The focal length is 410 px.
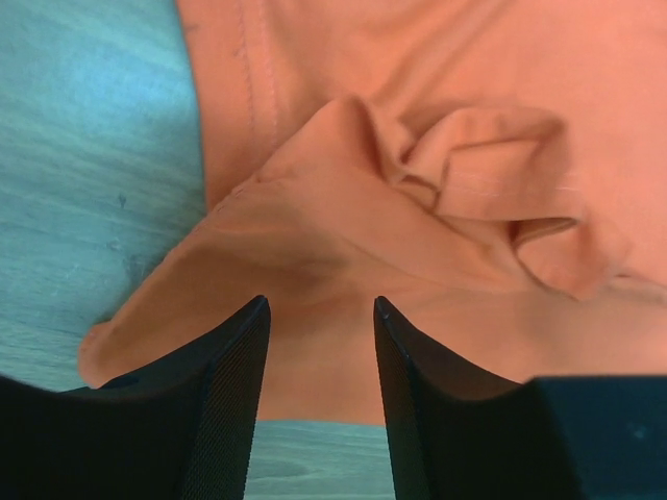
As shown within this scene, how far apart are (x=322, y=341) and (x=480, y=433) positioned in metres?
0.137

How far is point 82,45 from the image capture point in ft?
0.425

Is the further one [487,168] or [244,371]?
[487,168]

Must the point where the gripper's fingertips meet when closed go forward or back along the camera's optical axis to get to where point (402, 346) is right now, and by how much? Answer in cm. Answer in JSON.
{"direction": "back", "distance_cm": 5.4}

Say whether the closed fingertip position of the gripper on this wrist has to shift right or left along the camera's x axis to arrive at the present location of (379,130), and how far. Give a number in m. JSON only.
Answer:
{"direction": "right", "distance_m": 0.021}

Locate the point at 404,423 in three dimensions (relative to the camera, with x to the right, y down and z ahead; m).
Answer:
(0.015, 0.036, 0.087)

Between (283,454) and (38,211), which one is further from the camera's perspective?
(283,454)

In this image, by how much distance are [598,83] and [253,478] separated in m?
0.267

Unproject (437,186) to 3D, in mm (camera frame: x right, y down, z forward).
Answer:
(41, -28, 165)

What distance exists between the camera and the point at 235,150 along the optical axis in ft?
0.504

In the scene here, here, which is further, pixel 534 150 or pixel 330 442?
pixel 330 442

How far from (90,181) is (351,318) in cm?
11.6

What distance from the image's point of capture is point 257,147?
6.13 inches

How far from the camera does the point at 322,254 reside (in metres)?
0.161

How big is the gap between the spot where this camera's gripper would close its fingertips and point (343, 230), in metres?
0.028

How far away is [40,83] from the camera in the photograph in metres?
0.128

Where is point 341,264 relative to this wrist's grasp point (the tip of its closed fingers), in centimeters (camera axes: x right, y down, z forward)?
(0.8, -1.3, 1.9)

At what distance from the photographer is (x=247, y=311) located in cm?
12.4

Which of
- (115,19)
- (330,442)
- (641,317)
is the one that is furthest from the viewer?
(641,317)

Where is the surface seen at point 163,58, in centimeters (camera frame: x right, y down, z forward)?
(-6.0, -6.8, 13.9)

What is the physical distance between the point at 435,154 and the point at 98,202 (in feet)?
0.409

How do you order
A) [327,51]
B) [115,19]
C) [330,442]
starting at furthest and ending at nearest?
[330,442], [327,51], [115,19]

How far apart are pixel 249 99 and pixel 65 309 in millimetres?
102

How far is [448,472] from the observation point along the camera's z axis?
0.201ft

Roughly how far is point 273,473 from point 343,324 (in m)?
0.083

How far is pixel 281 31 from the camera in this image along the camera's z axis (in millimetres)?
148

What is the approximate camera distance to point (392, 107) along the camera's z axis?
0.552ft
